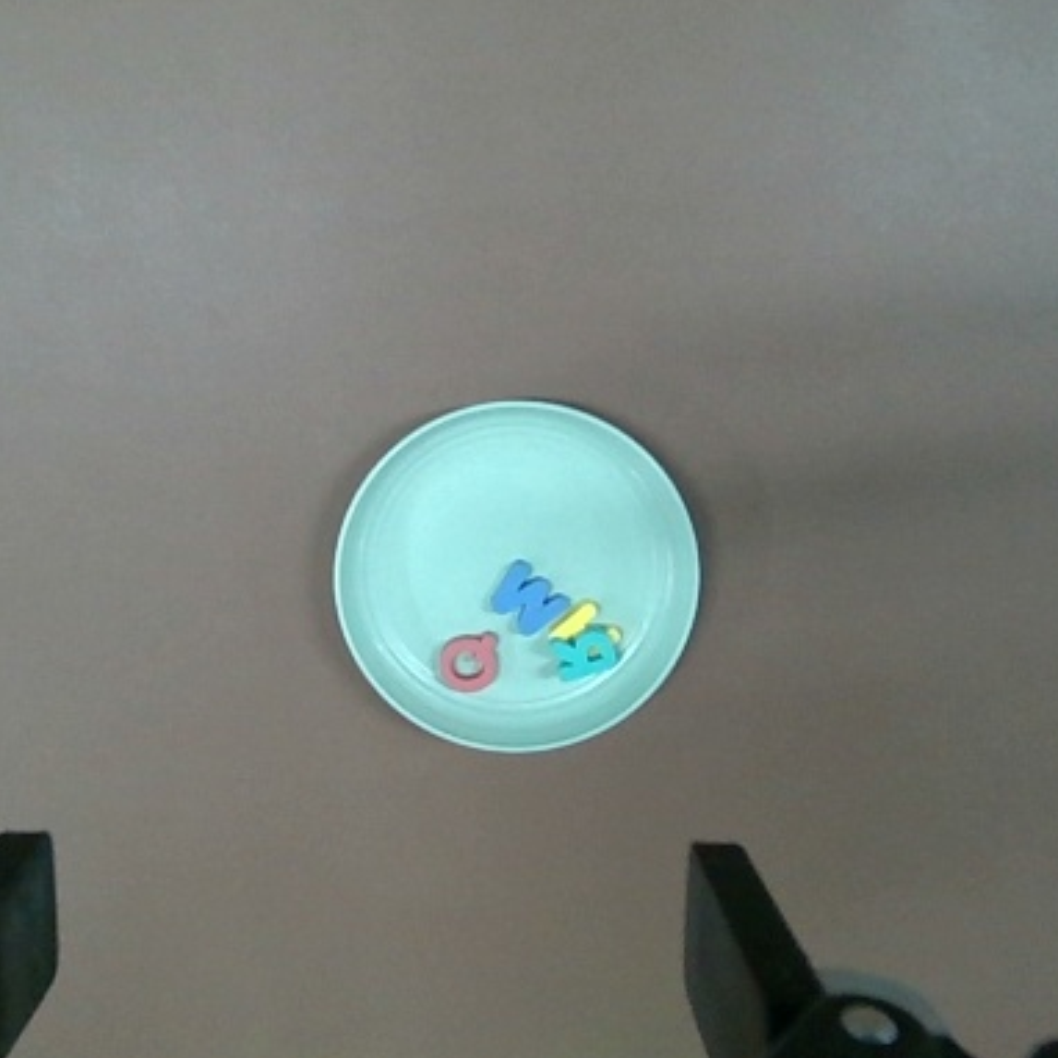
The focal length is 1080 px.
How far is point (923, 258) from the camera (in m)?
0.58
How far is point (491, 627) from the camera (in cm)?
61.5
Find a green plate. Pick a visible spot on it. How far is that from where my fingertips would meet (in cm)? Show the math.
Where the fingertips would meet: at (373, 896), depth ≈ 16.4 cm
Green plate: at (433, 535), depth ≈ 60.6 cm
Forward = object depth - fingertip depth = 60.6 - 16.4 = 44.2 cm
Right of the fingertips ≈ 0.6 cm
Down from the fingertips ≈ -3.7 cm
Distance = √(forward² + right² + down²) = √(44.2² + 0.6² + (-3.7)²) = 44.4 cm
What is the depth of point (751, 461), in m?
0.60
